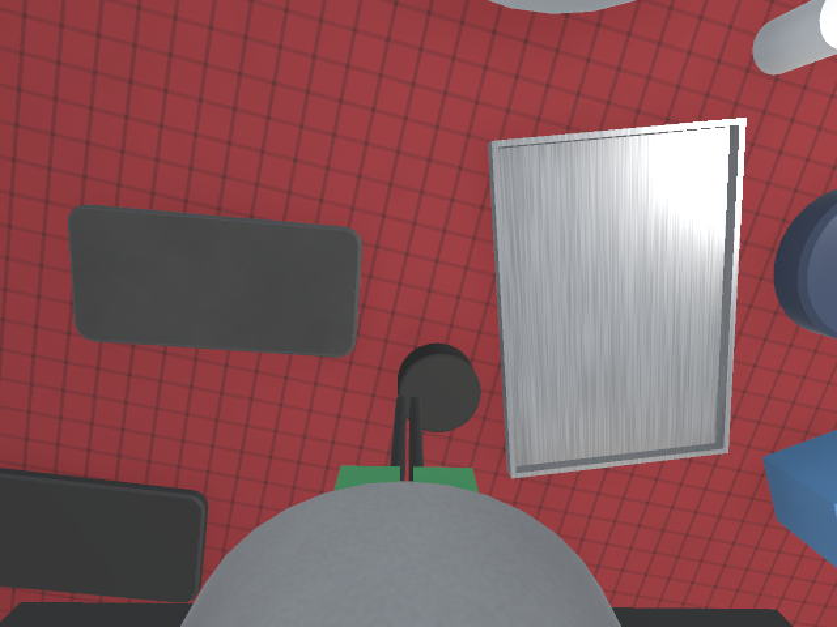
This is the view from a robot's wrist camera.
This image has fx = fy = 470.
gripper to the tray at (616, 293) move?? left right up down fwd back
In centimetres, please. Positive means right and up and forward.
12.1, 2.5, 12.3
If I wanted my jaws lined up with the cylinder at (440, 385), how far would I slide sideways (centimetres)? Count right as positive.
1.7
Is it an upward or downward move in the gripper's image to point at the cylinder at (797, 38)?
up
Tell me whether the jaws would still fall short of the cylinder at (440, 385) once pushed 20 cm along their axis.
Nope.
